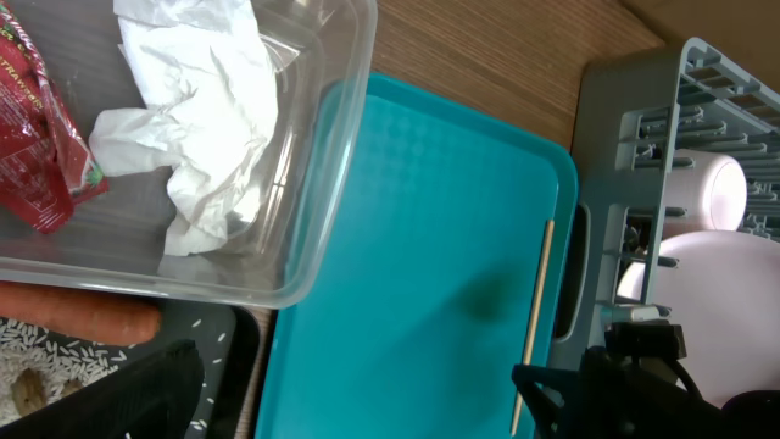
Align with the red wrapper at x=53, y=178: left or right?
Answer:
left
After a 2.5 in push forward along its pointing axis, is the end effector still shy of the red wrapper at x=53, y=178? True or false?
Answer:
true
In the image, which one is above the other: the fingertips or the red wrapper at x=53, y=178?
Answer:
the red wrapper at x=53, y=178
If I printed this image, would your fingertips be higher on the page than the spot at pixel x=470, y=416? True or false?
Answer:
true
